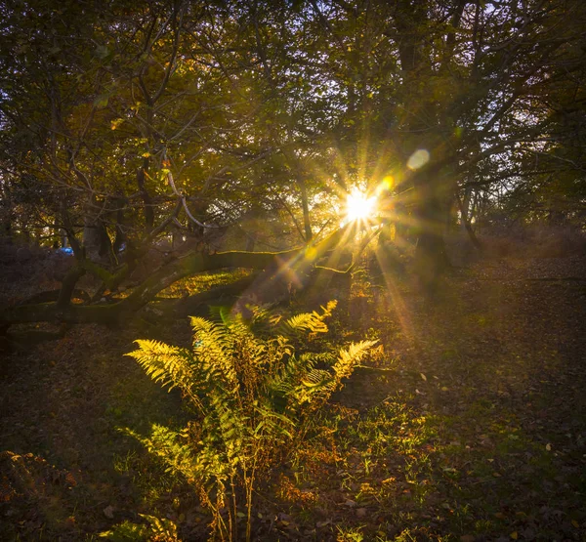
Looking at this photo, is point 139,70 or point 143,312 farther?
point 143,312

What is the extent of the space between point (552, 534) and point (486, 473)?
1.05 metres

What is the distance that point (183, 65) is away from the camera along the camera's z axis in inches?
340

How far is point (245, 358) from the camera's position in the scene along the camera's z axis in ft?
14.3

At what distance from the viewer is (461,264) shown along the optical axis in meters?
18.6

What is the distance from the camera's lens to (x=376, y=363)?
8555 millimetres

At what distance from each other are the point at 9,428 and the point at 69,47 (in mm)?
5950

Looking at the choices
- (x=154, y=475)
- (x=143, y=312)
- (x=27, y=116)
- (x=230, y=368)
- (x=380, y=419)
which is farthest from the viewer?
(x=143, y=312)

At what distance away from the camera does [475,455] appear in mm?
5445

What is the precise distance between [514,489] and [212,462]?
349 cm

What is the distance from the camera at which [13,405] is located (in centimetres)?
679

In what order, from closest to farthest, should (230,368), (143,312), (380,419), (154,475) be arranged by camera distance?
1. (230,368)
2. (154,475)
3. (380,419)
4. (143,312)

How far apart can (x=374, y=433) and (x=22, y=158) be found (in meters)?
8.09

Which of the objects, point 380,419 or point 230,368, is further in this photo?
point 380,419

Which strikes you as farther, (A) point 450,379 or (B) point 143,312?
(B) point 143,312

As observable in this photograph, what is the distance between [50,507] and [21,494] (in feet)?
1.50

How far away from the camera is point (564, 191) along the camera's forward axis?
14797mm

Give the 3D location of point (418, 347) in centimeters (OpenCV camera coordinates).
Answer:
(291, 177, 948)

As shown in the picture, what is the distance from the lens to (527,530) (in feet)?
13.2

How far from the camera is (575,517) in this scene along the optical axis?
13.8 feet

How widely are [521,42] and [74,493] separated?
31.9ft

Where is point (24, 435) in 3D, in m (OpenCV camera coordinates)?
(-3.94, 2.41, 6.00)

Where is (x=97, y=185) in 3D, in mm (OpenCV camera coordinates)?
(-5043, -2213, 10516)
